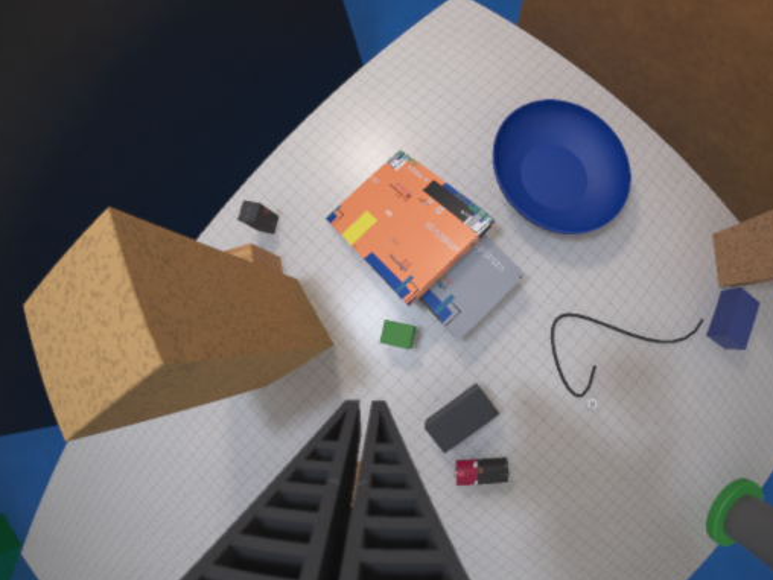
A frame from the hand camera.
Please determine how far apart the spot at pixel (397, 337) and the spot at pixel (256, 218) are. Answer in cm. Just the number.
17.7

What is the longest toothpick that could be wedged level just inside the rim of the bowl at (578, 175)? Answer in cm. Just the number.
14.2

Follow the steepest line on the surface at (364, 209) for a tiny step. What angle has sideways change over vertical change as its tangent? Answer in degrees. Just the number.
70

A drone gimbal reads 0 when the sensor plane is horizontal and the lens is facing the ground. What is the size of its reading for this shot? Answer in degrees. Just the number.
10

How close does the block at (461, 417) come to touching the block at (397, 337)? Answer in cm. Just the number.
6.5

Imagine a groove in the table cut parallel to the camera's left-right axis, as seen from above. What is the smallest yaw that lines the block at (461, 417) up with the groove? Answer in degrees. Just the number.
37

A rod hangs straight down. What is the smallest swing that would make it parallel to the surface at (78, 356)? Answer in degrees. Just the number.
90

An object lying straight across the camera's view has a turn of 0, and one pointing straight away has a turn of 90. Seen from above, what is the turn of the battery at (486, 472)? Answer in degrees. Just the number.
2

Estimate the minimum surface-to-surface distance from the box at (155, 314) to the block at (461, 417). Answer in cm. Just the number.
11.7

